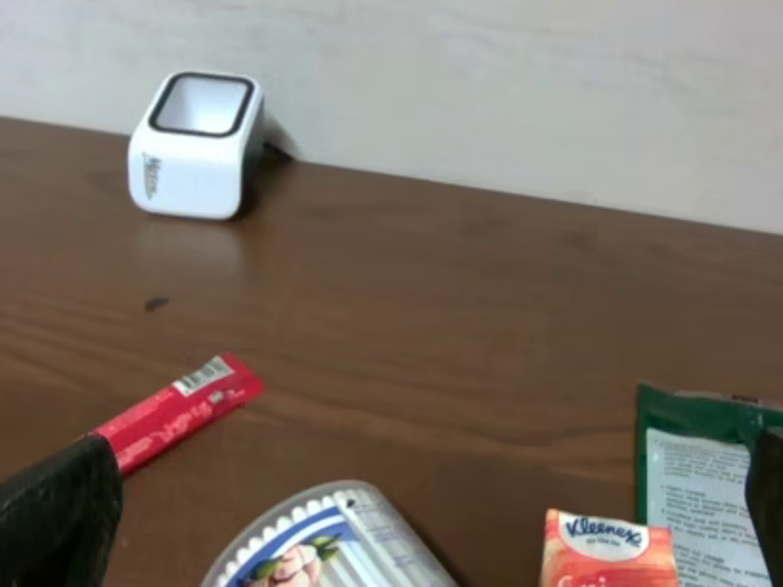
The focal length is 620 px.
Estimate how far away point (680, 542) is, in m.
0.28
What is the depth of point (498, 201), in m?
0.60
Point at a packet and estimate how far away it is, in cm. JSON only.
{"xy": [609, 561], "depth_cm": 23.8}
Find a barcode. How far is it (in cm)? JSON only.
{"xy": [219, 369], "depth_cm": 34.1}
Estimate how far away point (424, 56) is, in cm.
56.8
